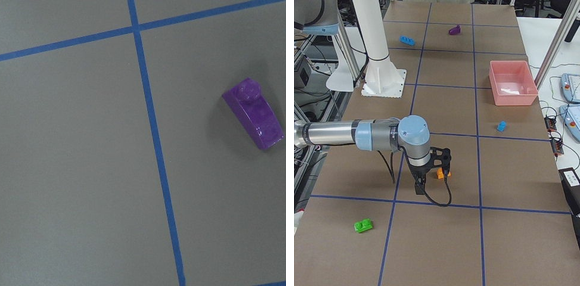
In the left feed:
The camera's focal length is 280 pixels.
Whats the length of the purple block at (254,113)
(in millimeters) 93
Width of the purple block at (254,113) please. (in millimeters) 44
